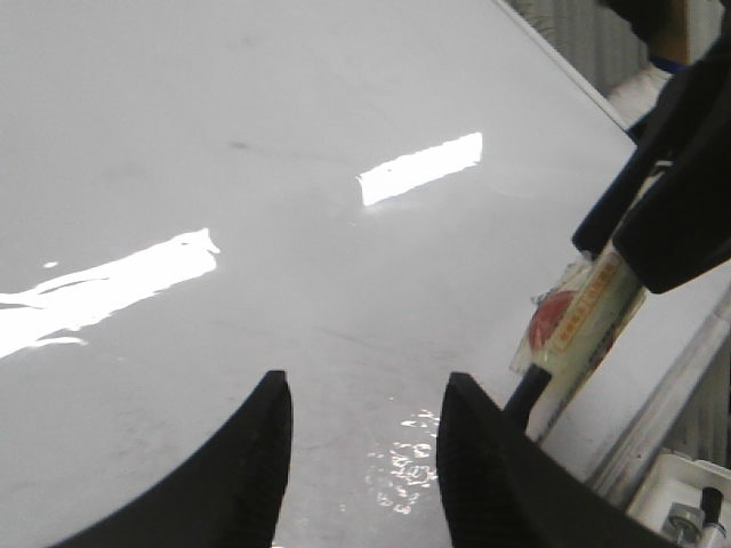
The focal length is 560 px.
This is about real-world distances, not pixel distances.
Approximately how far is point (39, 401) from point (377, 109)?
284 mm

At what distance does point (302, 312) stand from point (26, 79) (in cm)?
17.0

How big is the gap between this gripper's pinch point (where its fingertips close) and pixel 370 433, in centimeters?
14.0

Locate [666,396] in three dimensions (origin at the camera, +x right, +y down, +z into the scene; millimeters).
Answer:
(191, 93, 362)

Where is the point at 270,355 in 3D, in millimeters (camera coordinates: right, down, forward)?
(-42, 46, 248)

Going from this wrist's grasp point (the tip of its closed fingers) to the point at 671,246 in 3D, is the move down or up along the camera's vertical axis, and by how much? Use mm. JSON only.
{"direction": "up", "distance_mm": 34}

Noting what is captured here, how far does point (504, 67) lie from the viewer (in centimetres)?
54.1

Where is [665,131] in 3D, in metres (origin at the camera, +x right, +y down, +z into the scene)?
(0.091, -0.036, 0.173)

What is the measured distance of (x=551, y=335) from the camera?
174mm

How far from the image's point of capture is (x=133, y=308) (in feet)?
0.754

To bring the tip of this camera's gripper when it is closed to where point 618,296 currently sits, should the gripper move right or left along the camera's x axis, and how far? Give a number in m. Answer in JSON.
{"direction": "right", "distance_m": 0.074}

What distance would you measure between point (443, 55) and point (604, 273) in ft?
1.230

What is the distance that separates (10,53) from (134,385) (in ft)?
0.582

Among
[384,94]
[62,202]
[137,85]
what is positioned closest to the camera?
[62,202]

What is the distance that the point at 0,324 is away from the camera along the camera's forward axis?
20.3 cm

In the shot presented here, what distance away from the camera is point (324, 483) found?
0.225m

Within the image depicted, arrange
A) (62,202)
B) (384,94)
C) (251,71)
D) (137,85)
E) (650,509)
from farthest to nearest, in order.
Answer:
1. (650,509)
2. (384,94)
3. (251,71)
4. (137,85)
5. (62,202)

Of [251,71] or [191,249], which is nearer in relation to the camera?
[191,249]

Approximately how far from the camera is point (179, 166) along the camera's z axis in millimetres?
284

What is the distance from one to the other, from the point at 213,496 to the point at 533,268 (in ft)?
1.092

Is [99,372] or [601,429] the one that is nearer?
[99,372]

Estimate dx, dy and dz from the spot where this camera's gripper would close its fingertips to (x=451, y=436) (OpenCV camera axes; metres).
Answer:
(0.018, 0.005, 0.001)

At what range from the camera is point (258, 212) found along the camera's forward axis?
0.293 meters

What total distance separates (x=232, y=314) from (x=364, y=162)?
0.151 meters

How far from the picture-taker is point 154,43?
32.7cm

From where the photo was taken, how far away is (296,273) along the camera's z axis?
0.923 ft
